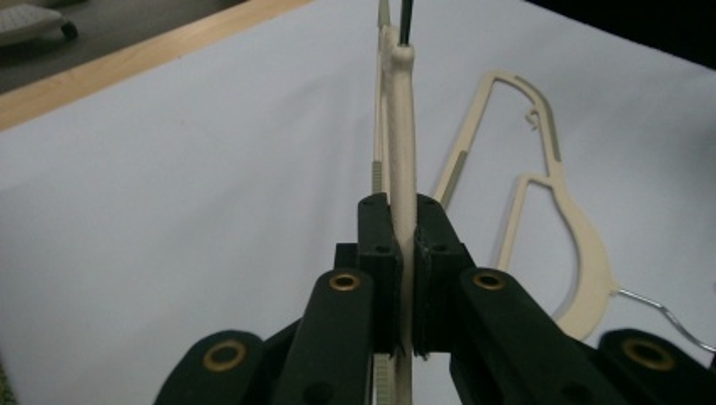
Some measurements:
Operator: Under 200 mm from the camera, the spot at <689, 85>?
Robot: No.
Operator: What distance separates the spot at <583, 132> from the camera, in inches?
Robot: ~12.8 in.
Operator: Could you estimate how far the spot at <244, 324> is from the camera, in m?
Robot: ~0.217 m.
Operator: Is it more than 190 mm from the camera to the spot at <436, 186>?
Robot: Yes.
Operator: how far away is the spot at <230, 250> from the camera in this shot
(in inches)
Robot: ~9.7 in.
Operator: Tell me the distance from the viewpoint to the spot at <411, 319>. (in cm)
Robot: ~8.4 cm.
